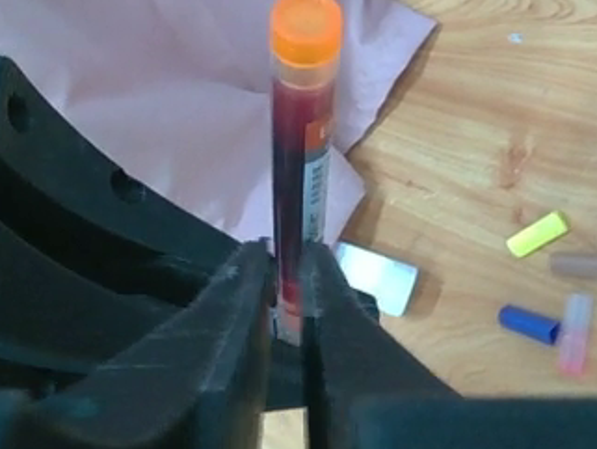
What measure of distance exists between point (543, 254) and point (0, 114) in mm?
335

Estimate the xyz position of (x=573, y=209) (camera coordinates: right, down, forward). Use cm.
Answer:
(14.5, -0.8, 41.9)

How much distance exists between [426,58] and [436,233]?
0.12 m

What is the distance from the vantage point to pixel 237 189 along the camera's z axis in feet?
1.59

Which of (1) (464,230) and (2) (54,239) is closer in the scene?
(2) (54,239)

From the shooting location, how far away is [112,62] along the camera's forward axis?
0.45 metres

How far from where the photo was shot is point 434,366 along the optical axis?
0.45m

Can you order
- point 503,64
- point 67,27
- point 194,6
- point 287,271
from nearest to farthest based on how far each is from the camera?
point 287,271 < point 67,27 < point 503,64 < point 194,6

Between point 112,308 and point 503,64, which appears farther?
point 503,64

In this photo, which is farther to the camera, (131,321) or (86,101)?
(86,101)

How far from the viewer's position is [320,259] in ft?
0.44

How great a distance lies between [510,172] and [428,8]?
0.448 feet

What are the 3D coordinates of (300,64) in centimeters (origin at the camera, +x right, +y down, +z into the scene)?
(0.0, -2.2, 10.8)

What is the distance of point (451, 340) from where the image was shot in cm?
44.3

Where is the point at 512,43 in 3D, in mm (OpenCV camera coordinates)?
(128, -108, 470)

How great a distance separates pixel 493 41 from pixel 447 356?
0.624 ft

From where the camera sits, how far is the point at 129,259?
175 mm

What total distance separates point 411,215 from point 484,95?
8.4cm

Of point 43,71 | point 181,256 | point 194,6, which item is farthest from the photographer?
point 194,6

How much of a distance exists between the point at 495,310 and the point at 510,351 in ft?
0.08

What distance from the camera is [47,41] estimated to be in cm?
40.8

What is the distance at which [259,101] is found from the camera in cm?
49.0

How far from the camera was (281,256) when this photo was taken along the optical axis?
6.09 inches
